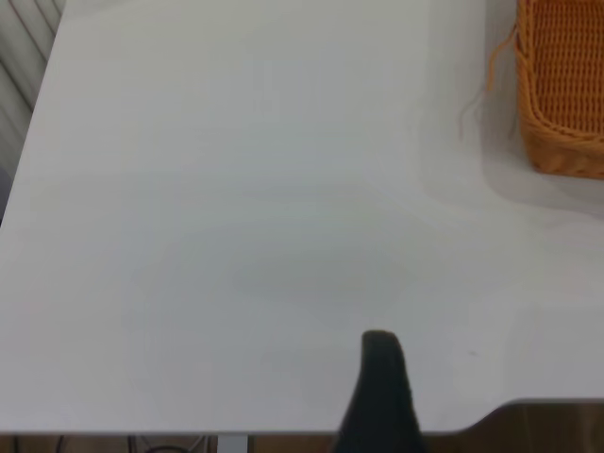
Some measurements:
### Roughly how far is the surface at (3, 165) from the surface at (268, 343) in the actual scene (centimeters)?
The distance is about 39.8 cm.

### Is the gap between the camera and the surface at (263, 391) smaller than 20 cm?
no

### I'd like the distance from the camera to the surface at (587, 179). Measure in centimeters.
Close to 56.0 cm.

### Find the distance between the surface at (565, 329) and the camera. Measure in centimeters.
Approximately 49.2 cm.

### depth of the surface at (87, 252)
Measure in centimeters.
Close to 53.1 cm.

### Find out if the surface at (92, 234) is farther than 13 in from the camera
yes

